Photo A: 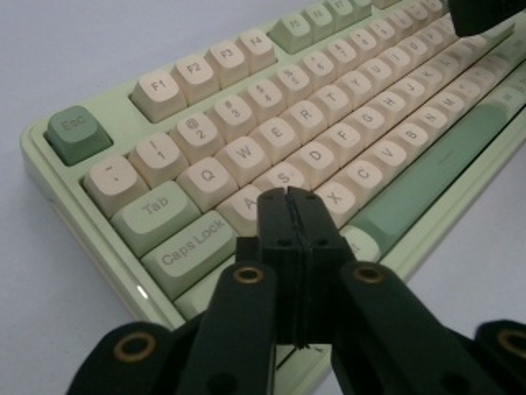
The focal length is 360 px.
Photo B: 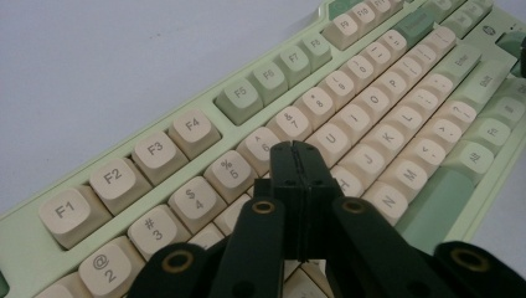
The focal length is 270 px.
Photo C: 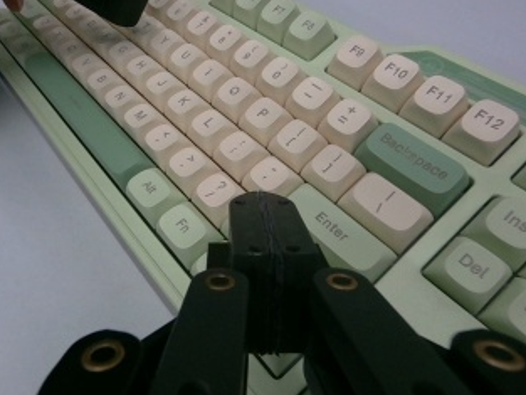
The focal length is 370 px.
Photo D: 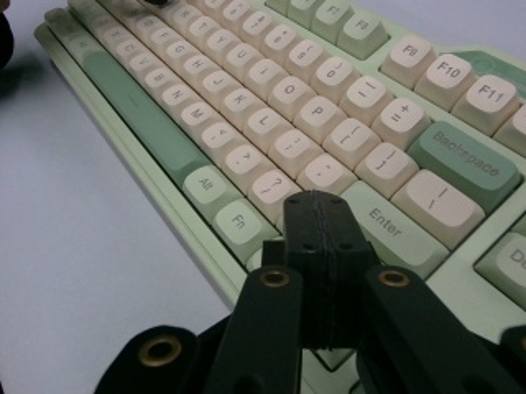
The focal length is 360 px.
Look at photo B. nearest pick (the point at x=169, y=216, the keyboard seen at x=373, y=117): point at x=169, y=216
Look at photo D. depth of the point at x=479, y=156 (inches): 4.8
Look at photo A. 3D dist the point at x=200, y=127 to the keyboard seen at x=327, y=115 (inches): 2.4
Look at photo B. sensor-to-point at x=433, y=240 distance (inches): 4.5
